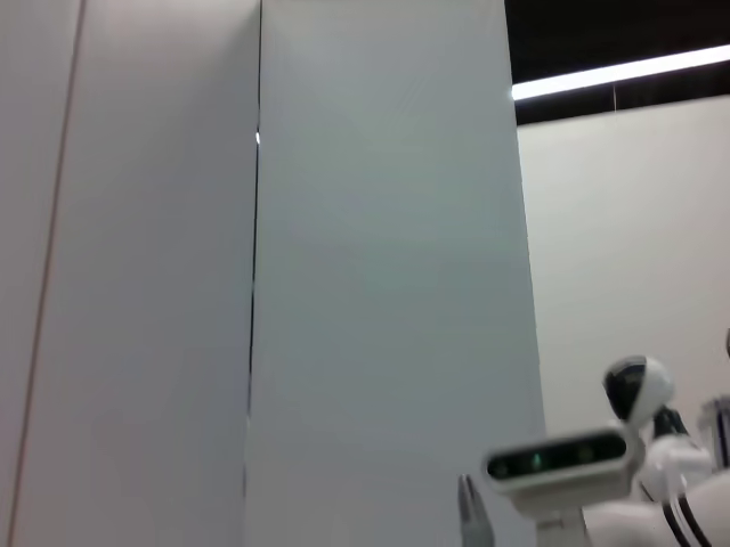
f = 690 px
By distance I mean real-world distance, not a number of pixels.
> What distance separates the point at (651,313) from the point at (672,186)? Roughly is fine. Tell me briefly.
Best guess: 0.7 meters.
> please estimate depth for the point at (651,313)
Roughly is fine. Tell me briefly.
I'd estimate 3.0 meters.
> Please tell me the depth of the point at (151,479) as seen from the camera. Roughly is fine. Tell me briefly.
Estimated at 0.7 meters.
